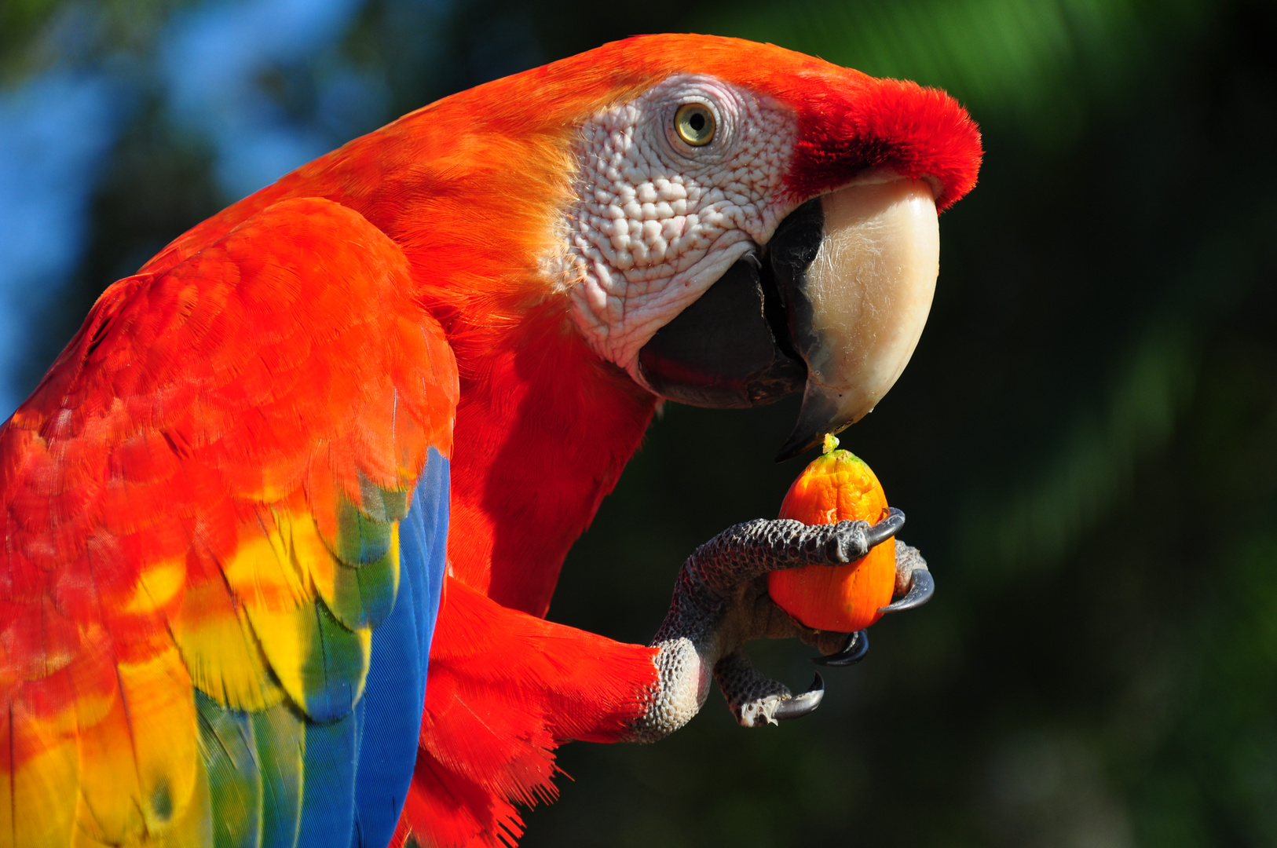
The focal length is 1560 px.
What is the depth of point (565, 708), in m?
0.305
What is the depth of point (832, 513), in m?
0.314
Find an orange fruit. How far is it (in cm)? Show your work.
Pixel: (847, 581)
Opposite edges: (834, 630), (836, 440)
Size in pixels = √((836 − 834)² + (630 − 440)²) = 190 px
Actual size ≈ 3.8 cm
Depth = focal length × actual size ÷ size in pixels = 1560 × 3.8 ÷ 190 = 31.2 cm
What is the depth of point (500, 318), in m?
0.306
